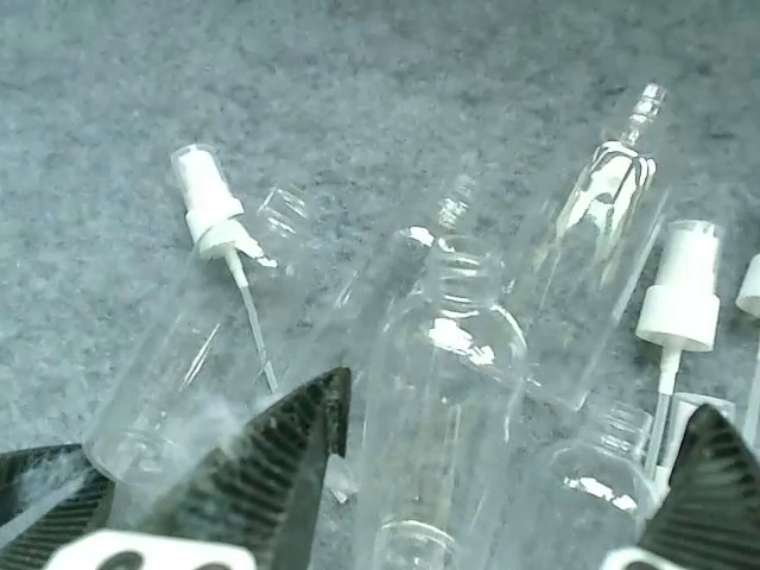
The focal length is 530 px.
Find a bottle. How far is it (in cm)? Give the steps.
Pixel: (444, 377)
Edge pixels: (367, 399), (514, 410)
Size in the image = sqrt((514 - 367)^2 + (410 - 399)^2) = 147 px
Real size: about 5.4 cm
Distance from the camera = focal length * real size / size in the image = 530 * 5.4 / 147 = 19.5 cm
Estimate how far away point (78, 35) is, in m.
0.26
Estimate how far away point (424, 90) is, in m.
0.23
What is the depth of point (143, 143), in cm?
24.3
